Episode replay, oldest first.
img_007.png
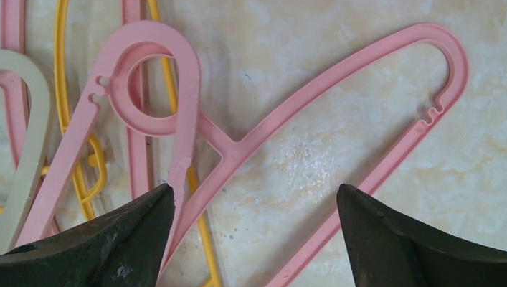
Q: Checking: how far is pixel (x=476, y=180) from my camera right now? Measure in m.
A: 0.280
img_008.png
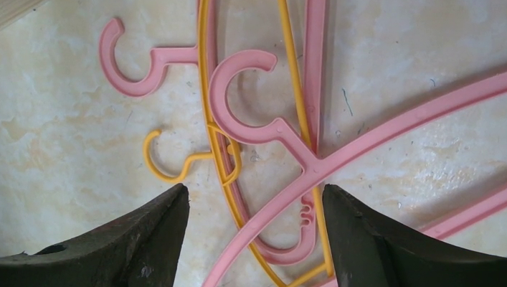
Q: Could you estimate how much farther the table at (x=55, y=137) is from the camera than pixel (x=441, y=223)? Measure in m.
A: 0.140
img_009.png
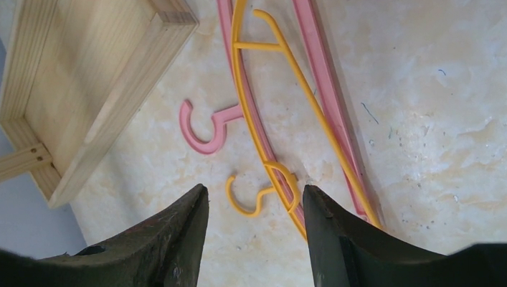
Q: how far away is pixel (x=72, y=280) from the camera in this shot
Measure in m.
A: 0.045
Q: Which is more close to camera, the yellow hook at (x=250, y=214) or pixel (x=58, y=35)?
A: yellow hook at (x=250, y=214)
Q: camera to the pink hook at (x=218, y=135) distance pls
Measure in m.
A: 0.390
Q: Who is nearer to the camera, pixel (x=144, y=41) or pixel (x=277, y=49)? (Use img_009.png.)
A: pixel (x=277, y=49)
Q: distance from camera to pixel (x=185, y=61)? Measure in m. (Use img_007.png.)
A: 0.236
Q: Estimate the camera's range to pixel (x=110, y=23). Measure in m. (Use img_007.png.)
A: 0.265
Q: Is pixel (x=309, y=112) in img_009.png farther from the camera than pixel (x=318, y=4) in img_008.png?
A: Yes
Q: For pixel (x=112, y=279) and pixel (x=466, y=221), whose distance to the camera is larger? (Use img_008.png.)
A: pixel (x=466, y=221)
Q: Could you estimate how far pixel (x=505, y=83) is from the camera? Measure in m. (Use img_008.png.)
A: 0.210
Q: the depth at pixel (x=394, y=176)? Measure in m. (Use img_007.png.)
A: 0.278
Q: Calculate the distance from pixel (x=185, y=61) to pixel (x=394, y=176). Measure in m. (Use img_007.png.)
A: 0.206
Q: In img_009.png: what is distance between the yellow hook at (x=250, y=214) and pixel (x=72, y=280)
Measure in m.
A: 0.361
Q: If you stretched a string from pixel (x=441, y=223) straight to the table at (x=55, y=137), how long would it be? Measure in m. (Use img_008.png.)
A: 0.426
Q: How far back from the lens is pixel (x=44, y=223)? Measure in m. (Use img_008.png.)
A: 0.443
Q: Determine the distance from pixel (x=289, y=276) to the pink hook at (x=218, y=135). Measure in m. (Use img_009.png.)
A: 0.205
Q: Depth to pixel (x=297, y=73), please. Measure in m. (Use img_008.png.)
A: 0.247
